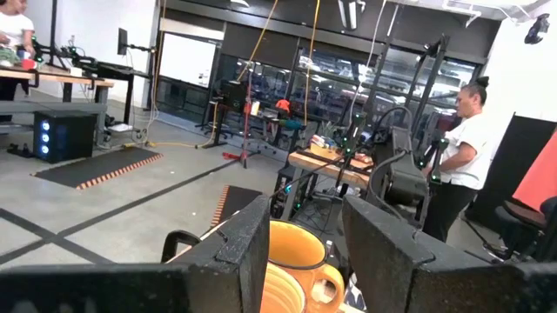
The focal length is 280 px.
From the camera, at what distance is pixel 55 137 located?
9.151 ft

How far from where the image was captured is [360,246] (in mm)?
87

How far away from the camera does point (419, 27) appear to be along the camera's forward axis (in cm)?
436.4

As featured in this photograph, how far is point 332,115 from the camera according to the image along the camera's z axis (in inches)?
186.46

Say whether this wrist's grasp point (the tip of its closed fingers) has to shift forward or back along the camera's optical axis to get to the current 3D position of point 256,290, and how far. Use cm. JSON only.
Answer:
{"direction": "back", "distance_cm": 3.1}

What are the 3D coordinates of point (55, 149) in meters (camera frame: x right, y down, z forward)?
(-2.293, -0.091, 2.825)

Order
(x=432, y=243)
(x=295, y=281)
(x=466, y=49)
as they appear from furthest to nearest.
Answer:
1. (x=466, y=49)
2. (x=295, y=281)
3. (x=432, y=243)

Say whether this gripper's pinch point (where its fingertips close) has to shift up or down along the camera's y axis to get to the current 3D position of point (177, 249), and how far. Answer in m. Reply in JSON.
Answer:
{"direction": "down", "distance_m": 0.220}

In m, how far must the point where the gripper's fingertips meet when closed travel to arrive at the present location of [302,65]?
4.943

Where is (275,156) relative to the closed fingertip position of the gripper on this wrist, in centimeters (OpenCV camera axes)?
(-11.6, -5.6, 497.3)

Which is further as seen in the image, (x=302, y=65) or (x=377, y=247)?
(x=302, y=65)

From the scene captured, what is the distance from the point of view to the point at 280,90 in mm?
4880

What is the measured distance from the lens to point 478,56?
4220mm

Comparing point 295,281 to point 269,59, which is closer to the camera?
point 295,281

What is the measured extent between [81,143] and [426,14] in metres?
5.071

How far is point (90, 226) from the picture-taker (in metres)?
2.044

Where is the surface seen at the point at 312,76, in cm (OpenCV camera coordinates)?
(53.2, -138.6, 475.5)

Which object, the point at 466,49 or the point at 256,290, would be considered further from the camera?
the point at 466,49

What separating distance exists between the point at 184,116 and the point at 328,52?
9.393 feet

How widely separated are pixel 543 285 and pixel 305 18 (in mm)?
5224

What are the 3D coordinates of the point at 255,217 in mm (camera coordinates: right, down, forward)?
(-8, 17, 83)

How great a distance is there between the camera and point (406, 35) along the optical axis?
4411mm

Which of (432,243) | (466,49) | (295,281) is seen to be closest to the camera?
(432,243)

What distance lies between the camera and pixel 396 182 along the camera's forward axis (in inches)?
20.18

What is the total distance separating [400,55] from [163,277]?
5.047m

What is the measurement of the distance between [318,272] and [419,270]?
0.300 metres

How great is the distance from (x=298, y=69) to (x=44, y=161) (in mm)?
3665
